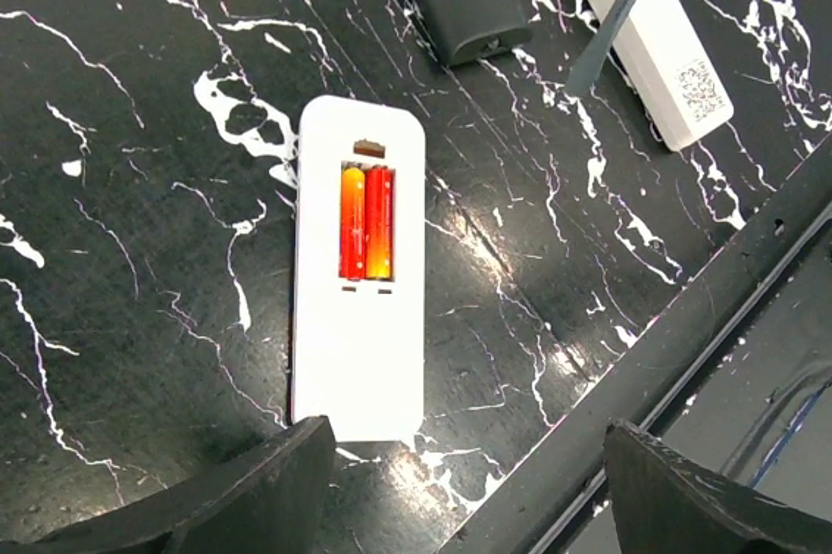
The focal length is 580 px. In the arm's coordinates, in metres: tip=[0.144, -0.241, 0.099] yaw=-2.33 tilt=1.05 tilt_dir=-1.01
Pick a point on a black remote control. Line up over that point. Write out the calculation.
Black remote control: at (468, 30)
Going straight down, the gripper lands at: (389, 431)
Error right in the image: about 0.029 m
Error up in the image: about 0.172 m
Image right, in the arm's axes = (cos(yaw), sin(yaw)) = (cos(-2.33), sin(-2.33)) = (-0.688, -0.725)
Image up, in the arm's axes = (-sin(yaw), cos(yaw)) = (0.725, -0.688)
Move = error right * image right + error up * image up = 0.029 * (-0.688, -0.725) + 0.172 * (0.725, -0.688) = (0.105, -0.139) m
Target = tip + move = (0.144, -0.241) + (0.105, -0.139) = (0.249, -0.380) m
Distance to move = sqrt(0.105^2 + (-0.139)^2) = 0.174 m
Lined up to begin with (within 0.02 m)? 0.174 >= 0.02, so no
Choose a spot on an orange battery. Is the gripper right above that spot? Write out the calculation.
Orange battery: at (379, 184)
Going straight down, the gripper lands at: (389, 431)
Error right in the image: about -0.008 m
Error up in the image: about 0.094 m
Image right, in the arm's axes = (cos(yaw), sin(yaw)) = (cos(-2.33), sin(-2.33)) = (-0.688, -0.725)
Image up, in the arm's axes = (-sin(yaw), cos(yaw)) = (0.725, -0.688)
Move = error right * image right + error up * image up = -0.008 * (-0.688, -0.725) + 0.094 * (0.725, -0.688) = (0.074, -0.059) m
Target = tip + move = (0.144, -0.241) + (0.074, -0.059) = (0.218, -0.300) m
Distance to move = sqrt(0.074^2 + (-0.059)^2) = 0.095 m
Lined up (within 0.02 m)? 0.095 >= 0.02, so no
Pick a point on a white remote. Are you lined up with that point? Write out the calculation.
White remote: at (662, 52)
Going straight down, the gripper lands at: (389, 431)
Error right in the image: about 0.129 m
Error up in the image: about 0.188 m
Image right, in the arm's axes = (cos(yaw), sin(yaw)) = (cos(-2.33), sin(-2.33)) = (-0.688, -0.725)
Image up, in the arm's axes = (-sin(yaw), cos(yaw)) = (0.725, -0.688)
Move = error right * image right + error up * image up = 0.129 * (-0.688, -0.725) + 0.188 * (0.725, -0.688) = (0.048, -0.223) m
Target = tip + move = (0.144, -0.241) + (0.048, -0.223) = (0.192, -0.464) m
Distance to move = sqrt(0.048^2 + (-0.223)^2) = 0.228 m
Lined up (within 0.02 m)? 0.228 >= 0.02, so no
